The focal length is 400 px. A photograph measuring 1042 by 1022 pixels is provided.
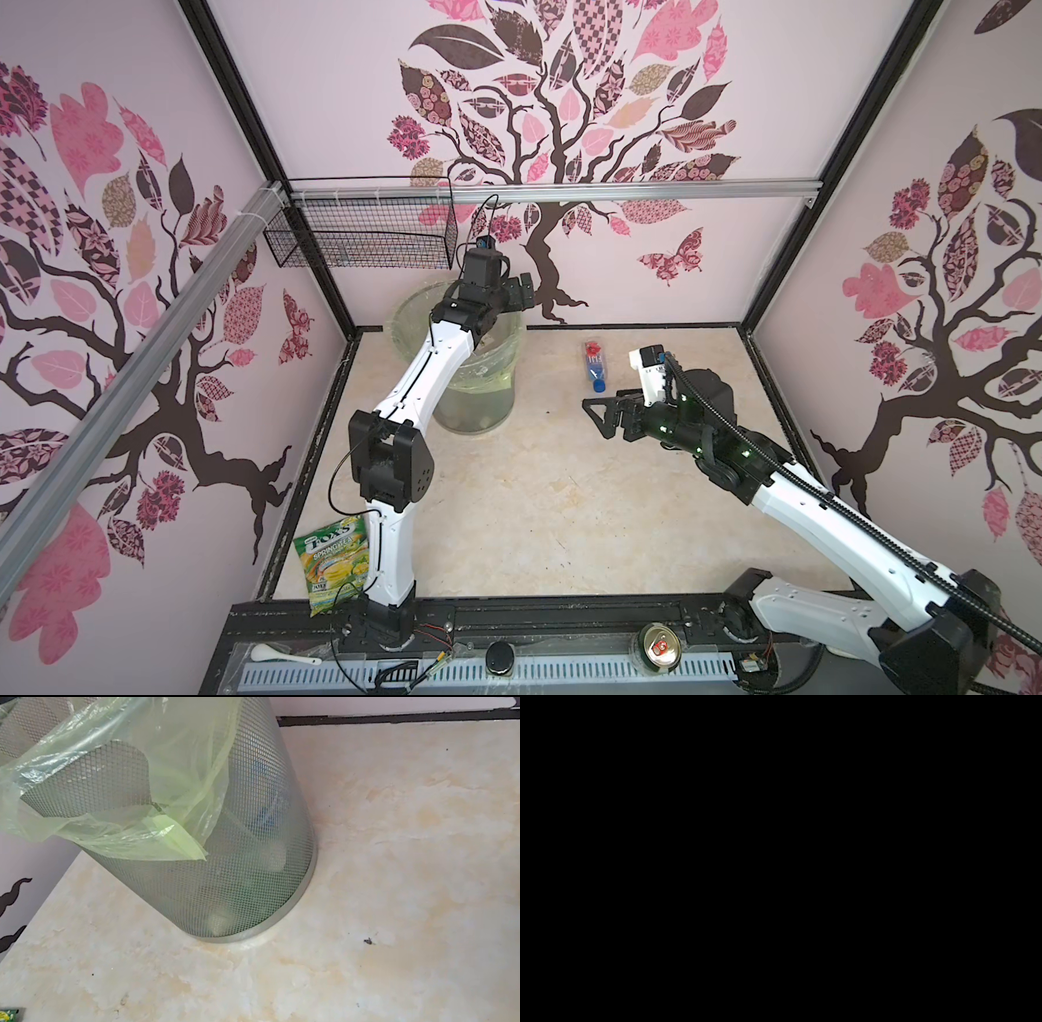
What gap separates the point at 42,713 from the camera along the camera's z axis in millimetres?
405

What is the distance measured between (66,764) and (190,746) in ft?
0.26

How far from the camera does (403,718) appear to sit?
22.67 inches

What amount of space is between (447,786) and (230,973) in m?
0.31

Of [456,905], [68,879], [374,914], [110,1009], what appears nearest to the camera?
[456,905]

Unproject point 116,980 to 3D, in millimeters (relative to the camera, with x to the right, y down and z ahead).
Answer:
(-187, 147, 498)

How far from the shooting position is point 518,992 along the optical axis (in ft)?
1.10

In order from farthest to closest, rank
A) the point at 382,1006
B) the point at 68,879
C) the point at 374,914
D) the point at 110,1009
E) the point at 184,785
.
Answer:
the point at 68,879
the point at 110,1009
the point at 374,914
the point at 382,1006
the point at 184,785

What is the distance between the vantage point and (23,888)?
0.69 metres

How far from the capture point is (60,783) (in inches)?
9.26

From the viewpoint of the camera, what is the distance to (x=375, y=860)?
45.3cm

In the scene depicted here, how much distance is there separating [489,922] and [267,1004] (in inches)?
8.31

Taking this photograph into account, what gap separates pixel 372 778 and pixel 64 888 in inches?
20.21

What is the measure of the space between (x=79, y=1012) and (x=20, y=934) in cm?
23.3

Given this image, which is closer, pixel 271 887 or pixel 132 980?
pixel 271 887

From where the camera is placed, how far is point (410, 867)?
43.4 centimetres

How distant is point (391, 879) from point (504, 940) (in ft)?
0.36

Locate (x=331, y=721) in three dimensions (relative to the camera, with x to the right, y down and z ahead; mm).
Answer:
(105, -199, 642)

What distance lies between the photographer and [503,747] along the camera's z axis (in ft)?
1.55

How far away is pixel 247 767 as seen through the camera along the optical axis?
0.33m

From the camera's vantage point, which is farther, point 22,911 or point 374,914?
point 22,911

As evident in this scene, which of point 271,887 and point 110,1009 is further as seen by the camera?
point 110,1009

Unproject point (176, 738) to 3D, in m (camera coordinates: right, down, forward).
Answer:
(-0.054, -0.071, 0.250)
